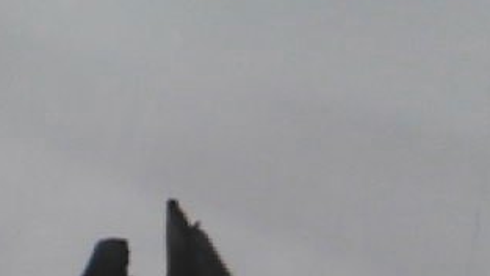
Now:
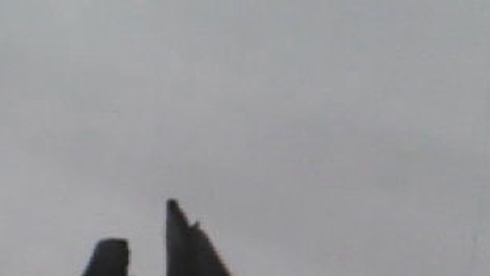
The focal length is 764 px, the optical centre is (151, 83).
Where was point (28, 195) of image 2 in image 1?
[28, 174]
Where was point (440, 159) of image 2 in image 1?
[439, 140]
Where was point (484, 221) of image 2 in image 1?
[482, 202]
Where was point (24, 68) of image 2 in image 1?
[23, 47]
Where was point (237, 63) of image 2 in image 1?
[237, 43]
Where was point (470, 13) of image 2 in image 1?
out of view
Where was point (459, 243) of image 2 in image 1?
[456, 224]
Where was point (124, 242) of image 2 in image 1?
on the gripper
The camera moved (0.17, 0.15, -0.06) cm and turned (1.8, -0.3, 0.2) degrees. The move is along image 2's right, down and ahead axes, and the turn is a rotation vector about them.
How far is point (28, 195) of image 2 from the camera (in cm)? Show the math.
In image 1: (28, 174)
Lens distortion: small
Without the rotation = (28, 174) rotated by (-1.8, 0.3, -0.2) degrees = (32, 199)
Disparity in x = 32 - 28 = 4 px, too small to triangulate
Depth by eye ≈ 35.7 cm
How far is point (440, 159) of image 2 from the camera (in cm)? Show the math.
In image 1: (439, 140)
Lens distortion: small
Without the rotation = (439, 140) rotated by (-1.8, 0.3, -0.2) degrees = (445, 163)
Disparity in x = 445 - 440 = 5 px, too small to triangulate
Depth by eye ≈ 29.0 cm
